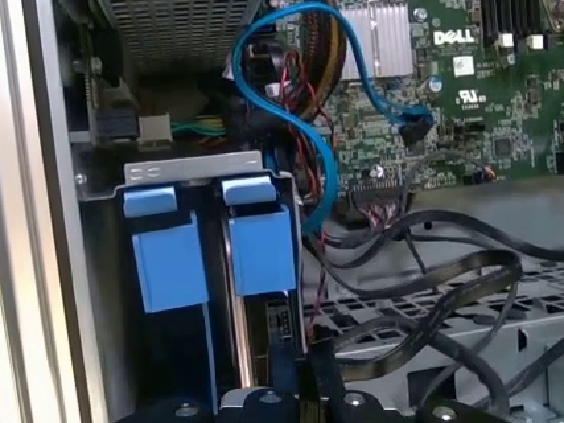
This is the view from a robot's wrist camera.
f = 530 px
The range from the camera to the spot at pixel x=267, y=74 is 272 mm.
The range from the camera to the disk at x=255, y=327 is 179 mm.
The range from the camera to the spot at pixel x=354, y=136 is 315 mm.
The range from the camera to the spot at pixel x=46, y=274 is 295 mm.
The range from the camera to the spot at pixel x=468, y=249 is 350 mm.
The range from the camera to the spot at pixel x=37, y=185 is 294 mm.
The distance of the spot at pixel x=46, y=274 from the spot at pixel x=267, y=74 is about 169 mm.
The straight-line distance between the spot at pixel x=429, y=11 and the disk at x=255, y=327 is 237 mm.
